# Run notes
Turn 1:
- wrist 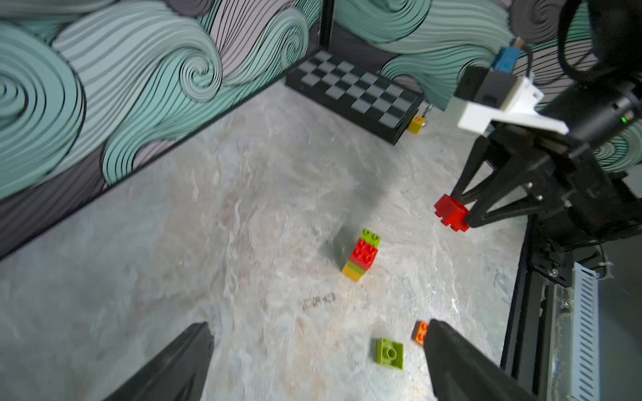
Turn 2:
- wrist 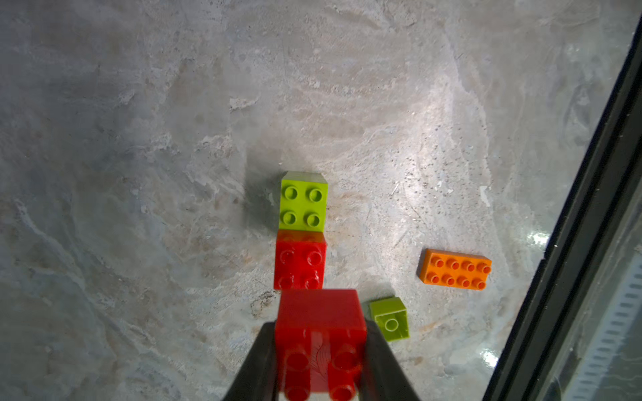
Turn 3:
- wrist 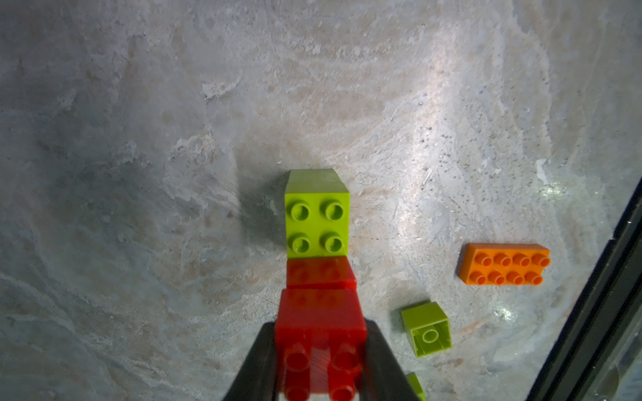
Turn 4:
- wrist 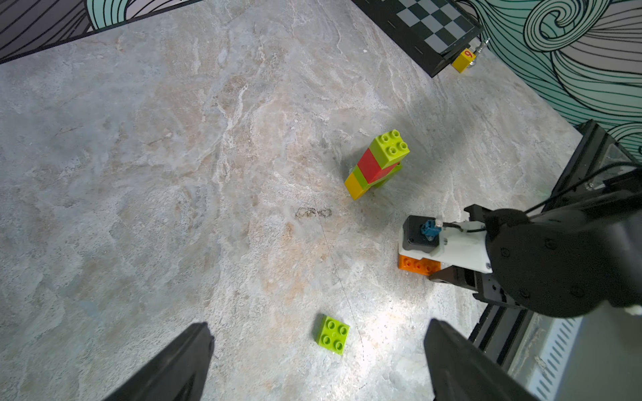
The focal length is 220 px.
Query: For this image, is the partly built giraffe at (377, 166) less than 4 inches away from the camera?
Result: no
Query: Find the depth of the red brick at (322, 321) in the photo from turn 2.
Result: 3.1 inches
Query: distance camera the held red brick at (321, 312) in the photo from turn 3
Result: 3.3 inches
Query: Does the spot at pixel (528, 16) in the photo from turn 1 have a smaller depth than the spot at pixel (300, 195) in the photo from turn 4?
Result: no
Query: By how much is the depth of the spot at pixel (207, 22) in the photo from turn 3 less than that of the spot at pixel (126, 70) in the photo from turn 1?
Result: 10.8 inches
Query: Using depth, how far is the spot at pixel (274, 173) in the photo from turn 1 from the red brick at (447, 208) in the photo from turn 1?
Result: 13.3 inches
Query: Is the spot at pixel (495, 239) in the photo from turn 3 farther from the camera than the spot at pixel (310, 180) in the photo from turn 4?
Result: no
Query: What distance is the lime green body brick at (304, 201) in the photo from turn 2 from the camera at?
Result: 6.9 inches
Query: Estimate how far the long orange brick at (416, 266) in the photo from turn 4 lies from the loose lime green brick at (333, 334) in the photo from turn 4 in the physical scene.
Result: 5.9 inches
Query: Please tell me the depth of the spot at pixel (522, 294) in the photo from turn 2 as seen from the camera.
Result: 9.7 inches
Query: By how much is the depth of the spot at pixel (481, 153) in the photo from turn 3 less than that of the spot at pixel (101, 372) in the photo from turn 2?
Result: 3.2 inches
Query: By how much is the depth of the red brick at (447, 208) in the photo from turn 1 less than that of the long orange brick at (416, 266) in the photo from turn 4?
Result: 2.1 inches
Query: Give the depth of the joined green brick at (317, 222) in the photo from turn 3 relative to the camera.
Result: 4.5 inches
